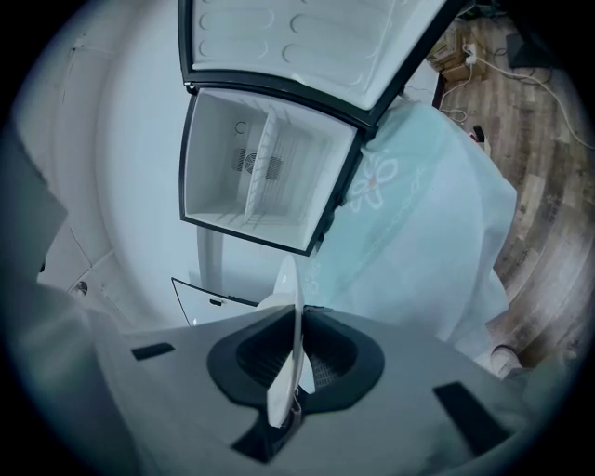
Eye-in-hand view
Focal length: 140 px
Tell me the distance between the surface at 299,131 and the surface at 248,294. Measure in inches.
It's about 61.0 in.
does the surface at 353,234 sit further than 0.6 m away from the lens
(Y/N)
N
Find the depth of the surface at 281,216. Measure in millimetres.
573 mm from the camera.
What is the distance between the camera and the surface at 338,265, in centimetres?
About 31.0 cm from the camera.
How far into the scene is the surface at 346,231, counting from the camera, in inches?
It's roughly 12.4 in from the lens.
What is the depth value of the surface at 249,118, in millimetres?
Maybe 398 mm.
